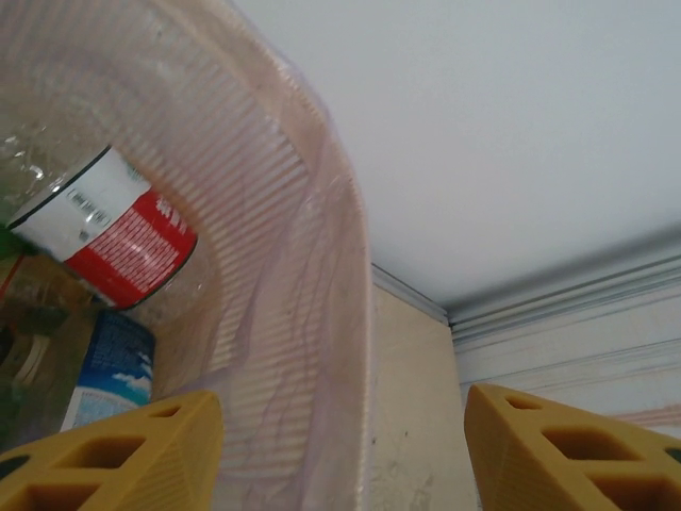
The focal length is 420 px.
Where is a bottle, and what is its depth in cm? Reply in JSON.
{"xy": [75, 199], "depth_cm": 18.6}
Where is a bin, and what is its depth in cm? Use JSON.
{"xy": [176, 79], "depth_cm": 19.0}
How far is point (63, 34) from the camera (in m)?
0.176
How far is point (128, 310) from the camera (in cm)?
21.9
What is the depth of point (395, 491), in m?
0.598
